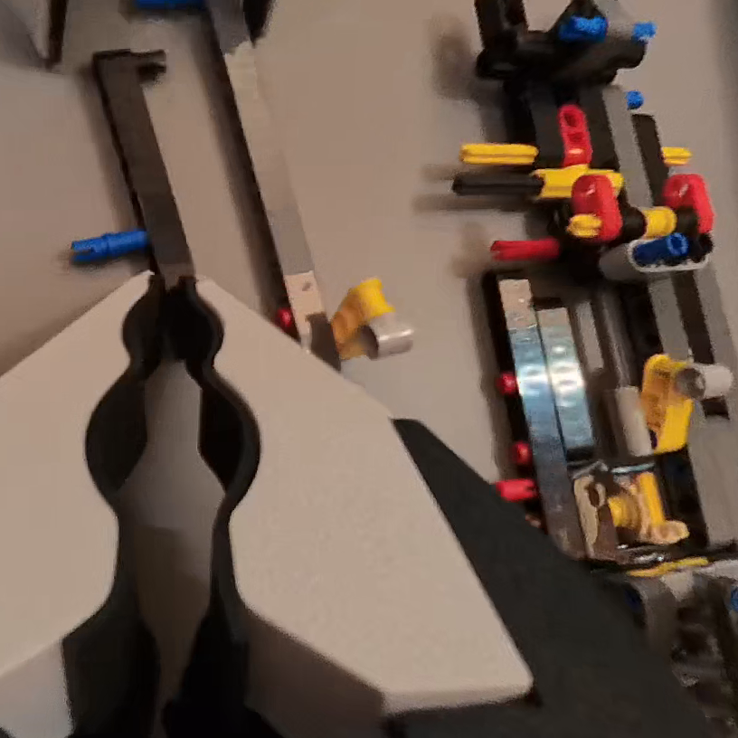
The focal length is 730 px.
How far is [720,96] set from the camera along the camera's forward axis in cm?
23.8

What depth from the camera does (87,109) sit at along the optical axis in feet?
0.499

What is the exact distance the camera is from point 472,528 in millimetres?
86

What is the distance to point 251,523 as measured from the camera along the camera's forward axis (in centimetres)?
8.0

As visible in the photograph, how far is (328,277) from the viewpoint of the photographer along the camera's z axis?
0.569ft

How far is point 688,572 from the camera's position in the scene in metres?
0.181

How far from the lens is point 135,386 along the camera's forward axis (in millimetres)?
98

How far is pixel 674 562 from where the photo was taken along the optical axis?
7.50 inches
